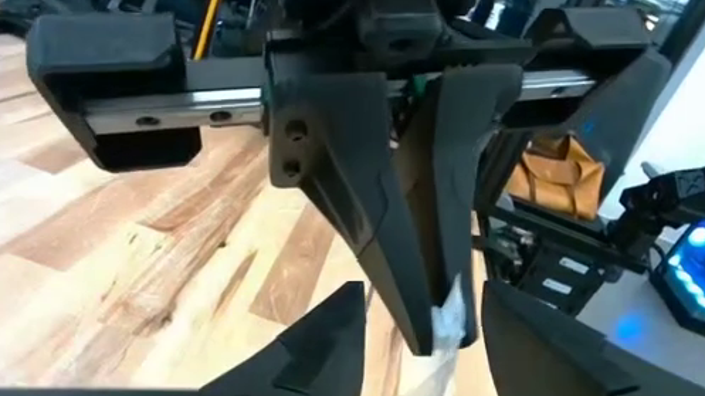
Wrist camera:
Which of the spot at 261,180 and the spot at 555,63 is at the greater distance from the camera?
spot at 261,180
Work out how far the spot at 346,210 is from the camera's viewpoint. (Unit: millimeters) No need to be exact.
139
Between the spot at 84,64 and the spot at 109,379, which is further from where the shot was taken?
spot at 109,379
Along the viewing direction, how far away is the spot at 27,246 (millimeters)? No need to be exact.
352
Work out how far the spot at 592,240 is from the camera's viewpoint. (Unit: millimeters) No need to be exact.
673
